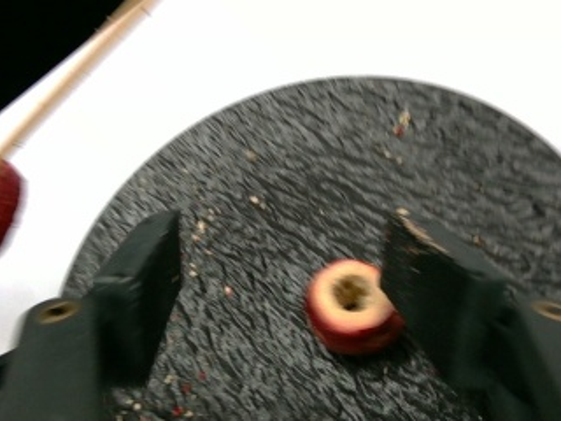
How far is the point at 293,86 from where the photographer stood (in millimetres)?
211

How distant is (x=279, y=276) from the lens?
15.8 cm

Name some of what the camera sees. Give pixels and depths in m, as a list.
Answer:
- black plate (446, 158): 0.156 m

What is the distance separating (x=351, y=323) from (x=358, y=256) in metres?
0.04

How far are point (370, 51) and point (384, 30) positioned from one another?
2.3 cm

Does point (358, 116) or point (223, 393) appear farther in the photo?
point (358, 116)

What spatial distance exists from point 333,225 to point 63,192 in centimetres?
21.1

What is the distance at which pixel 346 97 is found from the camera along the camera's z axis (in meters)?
0.20

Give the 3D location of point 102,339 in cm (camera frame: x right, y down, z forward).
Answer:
(-3.1, 2.3, 6.5)

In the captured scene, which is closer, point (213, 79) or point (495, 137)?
point (495, 137)

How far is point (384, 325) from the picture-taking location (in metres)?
0.12

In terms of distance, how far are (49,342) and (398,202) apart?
0.13 metres

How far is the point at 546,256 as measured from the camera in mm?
120

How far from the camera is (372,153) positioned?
17.4 cm

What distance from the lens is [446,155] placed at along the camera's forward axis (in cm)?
15.6

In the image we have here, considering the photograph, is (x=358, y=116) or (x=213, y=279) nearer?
(x=213, y=279)

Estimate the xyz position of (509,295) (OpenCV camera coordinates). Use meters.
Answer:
(0.039, 0.015, 0.068)

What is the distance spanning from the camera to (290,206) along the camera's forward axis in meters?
0.18
